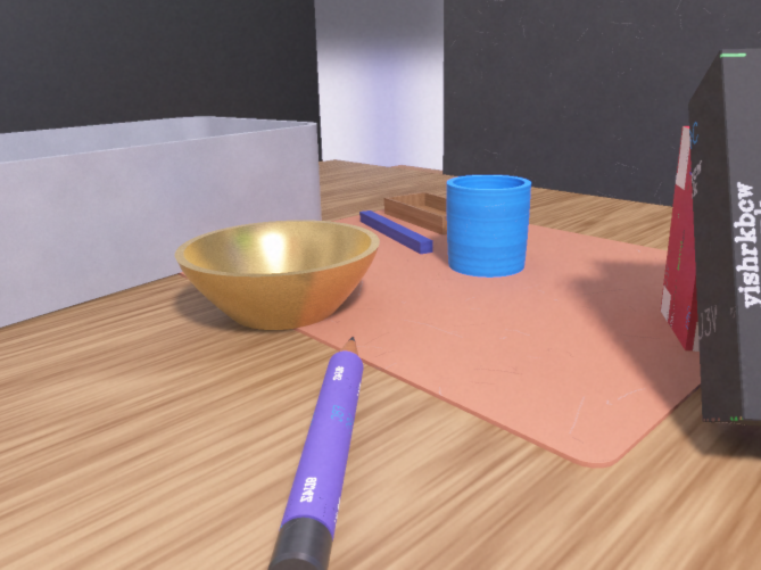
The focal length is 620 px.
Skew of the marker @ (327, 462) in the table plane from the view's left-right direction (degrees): 87°
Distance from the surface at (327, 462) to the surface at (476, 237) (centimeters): 22.2 centimeters
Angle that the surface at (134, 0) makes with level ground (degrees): 90°
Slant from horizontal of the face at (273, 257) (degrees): 54°
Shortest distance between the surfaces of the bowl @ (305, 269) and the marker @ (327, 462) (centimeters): 2.7 centimeters
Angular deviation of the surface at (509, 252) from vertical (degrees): 3°
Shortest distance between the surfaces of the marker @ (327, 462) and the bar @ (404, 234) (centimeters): 16.0 centimeters
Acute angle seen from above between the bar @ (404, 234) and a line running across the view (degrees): 65°
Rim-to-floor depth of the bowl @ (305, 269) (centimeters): 3.0 centimeters
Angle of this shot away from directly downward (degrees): 70°
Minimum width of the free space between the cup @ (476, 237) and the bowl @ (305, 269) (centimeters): 6.2 centimeters
